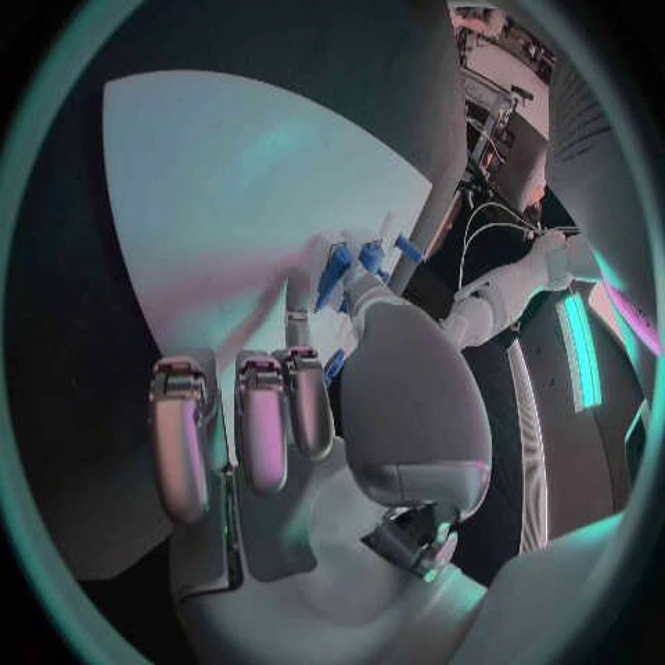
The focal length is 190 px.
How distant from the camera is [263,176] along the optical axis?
2.90 inches

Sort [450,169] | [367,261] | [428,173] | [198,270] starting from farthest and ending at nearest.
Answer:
1. [450,169]
2. [428,173]
3. [367,261]
4. [198,270]

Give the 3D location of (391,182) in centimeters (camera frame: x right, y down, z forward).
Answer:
(6.4, -12.1, 15.9)

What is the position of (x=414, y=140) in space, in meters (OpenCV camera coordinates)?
(0.093, -0.165, 0.147)

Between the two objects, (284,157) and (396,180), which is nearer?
(284,157)

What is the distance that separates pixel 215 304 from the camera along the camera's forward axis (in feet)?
0.299

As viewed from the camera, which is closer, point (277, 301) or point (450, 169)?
point (277, 301)

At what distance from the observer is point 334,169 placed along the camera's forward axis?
102 millimetres

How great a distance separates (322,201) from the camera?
0.364 ft

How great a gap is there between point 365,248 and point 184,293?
5.14 inches

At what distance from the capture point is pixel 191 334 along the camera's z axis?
0.286 ft

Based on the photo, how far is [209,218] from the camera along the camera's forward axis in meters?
0.065

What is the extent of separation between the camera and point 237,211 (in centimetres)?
7.4

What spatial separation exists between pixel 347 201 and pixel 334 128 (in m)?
0.049

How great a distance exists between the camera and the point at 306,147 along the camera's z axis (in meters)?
0.080

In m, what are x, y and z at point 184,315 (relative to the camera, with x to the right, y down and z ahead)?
(-0.072, -0.007, 0.078)

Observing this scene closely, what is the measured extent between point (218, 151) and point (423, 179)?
0.279 meters

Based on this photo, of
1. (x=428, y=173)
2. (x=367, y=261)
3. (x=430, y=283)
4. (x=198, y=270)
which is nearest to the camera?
(x=198, y=270)

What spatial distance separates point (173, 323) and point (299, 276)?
0.293 ft

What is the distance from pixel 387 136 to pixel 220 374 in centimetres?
19.9

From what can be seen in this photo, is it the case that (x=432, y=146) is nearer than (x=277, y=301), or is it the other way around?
(x=277, y=301)

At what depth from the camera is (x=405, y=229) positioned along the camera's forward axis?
27.2 cm

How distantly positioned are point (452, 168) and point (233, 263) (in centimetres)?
50.6
